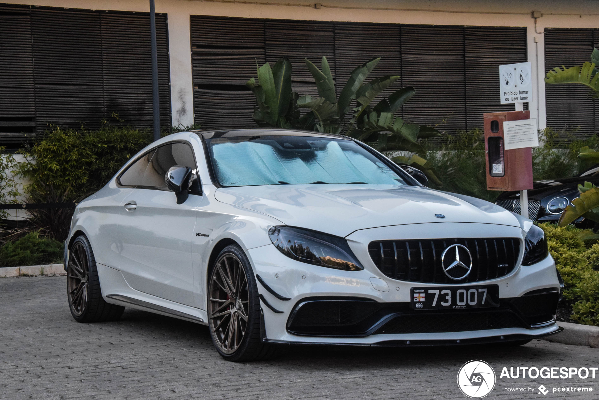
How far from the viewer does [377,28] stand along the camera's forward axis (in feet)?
63.1

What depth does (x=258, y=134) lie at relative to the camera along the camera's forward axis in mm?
6574

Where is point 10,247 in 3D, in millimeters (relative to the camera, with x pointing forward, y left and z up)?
(13188, 4782, -795)

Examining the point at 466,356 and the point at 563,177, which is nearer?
the point at 466,356

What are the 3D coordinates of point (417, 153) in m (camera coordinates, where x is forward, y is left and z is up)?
(15.13, -2.24, 0.89)

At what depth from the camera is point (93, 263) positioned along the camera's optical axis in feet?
23.8

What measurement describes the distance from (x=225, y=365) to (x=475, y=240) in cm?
180

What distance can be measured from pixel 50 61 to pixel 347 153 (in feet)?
37.4

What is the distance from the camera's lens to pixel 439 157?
16.2m

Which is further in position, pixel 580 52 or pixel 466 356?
pixel 580 52

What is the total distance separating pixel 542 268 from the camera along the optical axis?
17.2 ft

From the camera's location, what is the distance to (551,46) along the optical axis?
20.5 metres

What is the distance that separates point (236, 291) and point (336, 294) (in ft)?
2.56

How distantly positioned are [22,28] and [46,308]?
9.26 m

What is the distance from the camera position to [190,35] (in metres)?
17.5

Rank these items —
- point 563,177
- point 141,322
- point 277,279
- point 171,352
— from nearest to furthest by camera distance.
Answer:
point 277,279 → point 171,352 → point 141,322 → point 563,177

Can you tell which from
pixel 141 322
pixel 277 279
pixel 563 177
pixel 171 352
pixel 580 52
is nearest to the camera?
pixel 277 279

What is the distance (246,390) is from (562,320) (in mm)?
3270

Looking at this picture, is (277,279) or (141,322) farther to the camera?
(141,322)

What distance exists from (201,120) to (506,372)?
1352cm

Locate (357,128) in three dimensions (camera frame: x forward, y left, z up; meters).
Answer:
(15.59, -1.14, 1.40)

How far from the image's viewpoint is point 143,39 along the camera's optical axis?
1716 cm

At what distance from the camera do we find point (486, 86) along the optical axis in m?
20.2
